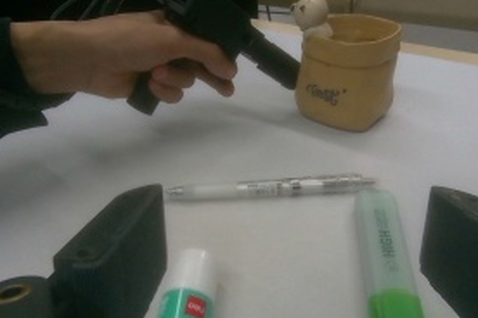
Operator: To move the cup at pixel [350, 59] onto the spot where the pen at pixel [331, 184] is, which way and how far in camera left/right, up/down and forward/back? (in centimeters) Count right and down and forward as positive. Format: JSON
Robot: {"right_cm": -1.8, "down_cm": 9.4, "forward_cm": -1.7}
Operator: Is the width of the cup larger than 4cm? Format: JSON
Robot: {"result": true}
